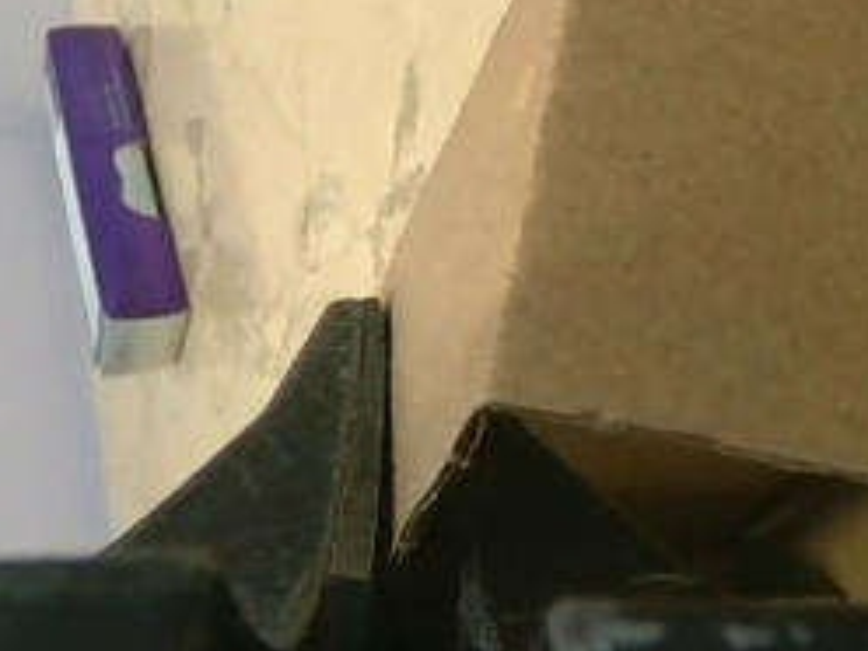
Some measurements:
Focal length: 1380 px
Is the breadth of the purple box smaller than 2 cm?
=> No.
